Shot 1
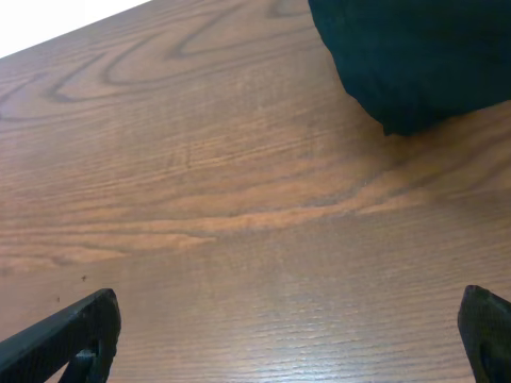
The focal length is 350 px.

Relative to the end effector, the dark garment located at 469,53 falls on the right.
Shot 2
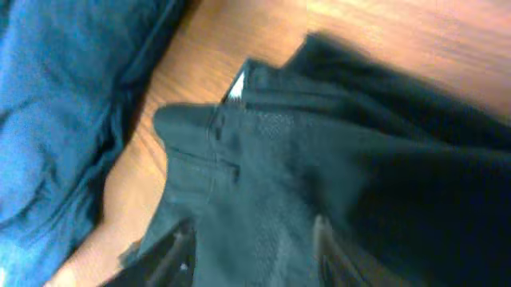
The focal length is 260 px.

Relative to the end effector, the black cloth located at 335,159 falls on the right.
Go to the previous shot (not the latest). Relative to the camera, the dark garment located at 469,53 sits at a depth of twenty-eight centimetres.
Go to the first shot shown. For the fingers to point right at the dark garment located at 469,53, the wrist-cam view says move up.
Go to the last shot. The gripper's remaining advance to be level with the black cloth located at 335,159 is seven centimetres.
